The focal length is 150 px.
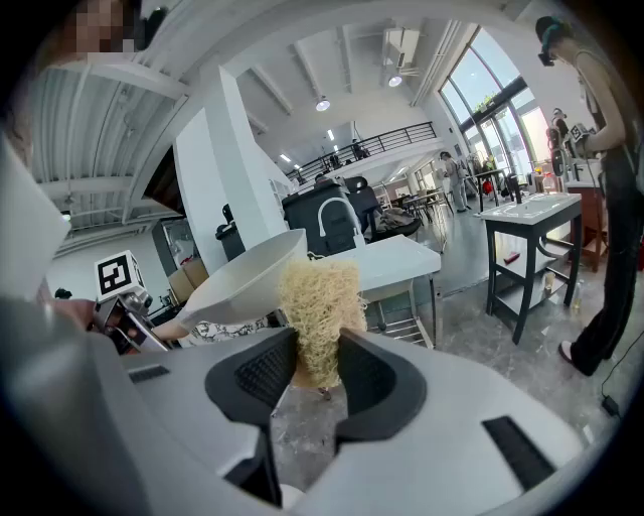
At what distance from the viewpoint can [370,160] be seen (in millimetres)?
5471

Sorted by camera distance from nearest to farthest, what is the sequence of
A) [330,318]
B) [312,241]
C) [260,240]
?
[330,318], [260,240], [312,241]

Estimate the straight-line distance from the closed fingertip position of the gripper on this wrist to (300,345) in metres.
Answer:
0.016

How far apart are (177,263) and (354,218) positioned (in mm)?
2307

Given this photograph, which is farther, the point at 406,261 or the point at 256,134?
the point at 256,134

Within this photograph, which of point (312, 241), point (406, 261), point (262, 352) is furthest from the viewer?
point (312, 241)

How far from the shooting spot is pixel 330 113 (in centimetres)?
456.7

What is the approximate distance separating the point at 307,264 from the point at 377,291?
0.496 m

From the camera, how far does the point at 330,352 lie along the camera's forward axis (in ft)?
0.315

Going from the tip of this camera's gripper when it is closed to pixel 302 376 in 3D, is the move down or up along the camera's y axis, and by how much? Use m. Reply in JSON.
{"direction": "down", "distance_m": 0.044}

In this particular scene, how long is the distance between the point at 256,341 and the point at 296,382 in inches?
2.49

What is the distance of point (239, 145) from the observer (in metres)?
0.769

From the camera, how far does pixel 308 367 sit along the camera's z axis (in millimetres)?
100

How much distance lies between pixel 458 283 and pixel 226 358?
1.556m

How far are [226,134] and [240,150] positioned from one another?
0.188 meters

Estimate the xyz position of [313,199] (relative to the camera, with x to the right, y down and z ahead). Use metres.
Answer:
(-0.048, -0.439, 1.165)

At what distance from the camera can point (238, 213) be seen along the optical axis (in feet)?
2.835

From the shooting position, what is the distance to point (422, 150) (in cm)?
467.1

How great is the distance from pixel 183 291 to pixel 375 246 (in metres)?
1.901

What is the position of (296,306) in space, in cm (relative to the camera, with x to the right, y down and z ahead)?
(-1.5, 3.4, 9.5)

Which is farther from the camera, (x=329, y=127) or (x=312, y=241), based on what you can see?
(x=329, y=127)

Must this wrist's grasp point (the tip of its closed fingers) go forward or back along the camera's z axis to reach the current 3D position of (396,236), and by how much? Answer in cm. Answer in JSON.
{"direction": "forward", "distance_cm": 76.7}

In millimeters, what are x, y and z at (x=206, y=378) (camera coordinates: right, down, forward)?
(-44, 48, 41)

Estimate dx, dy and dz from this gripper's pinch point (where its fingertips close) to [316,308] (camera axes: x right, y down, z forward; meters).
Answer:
(0.005, -0.018, -0.013)

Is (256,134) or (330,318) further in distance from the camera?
(256,134)

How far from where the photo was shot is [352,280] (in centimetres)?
10.1

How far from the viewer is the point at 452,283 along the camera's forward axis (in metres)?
1.045
